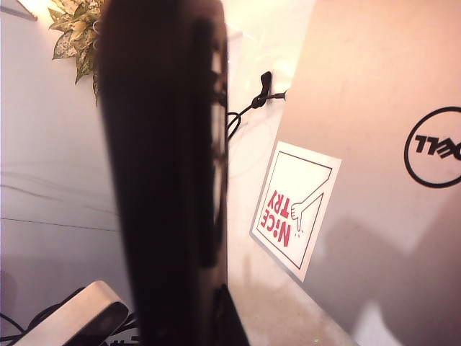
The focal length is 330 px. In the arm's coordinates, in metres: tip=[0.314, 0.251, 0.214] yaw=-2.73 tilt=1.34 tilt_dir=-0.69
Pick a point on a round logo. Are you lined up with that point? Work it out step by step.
Round logo: pixel (433, 145)
Where the gripper would land, going straight down: (442, 322)
Offset right in the image ~ 0.020 m (measured in the arm's xy plane; from this camera angle, the point appears left of the landing spot)
Offset up in the image ~ 0.078 m
Image right, in the arm's axes = (cos(yaw), sin(yaw)) = (cos(-2.73), sin(-2.73)) = (-0.916, -0.400)
Image up, in the arm's axes = (-sin(yaw), cos(yaw)) = (0.400, -0.916)
Move = offset right * image right + offset up * image up = 0.020 * (-0.916, -0.400) + 0.078 * (0.400, -0.916) = (0.013, -0.079) m
Goal = tip + move = (0.314, 0.251) + (0.013, -0.079) = (0.327, 0.172) m
Distance to move = sqrt(0.013**2 + (-0.079)**2) = 0.080 m
Lined up (within 0.02 m)? 0.080 >= 0.02, so no
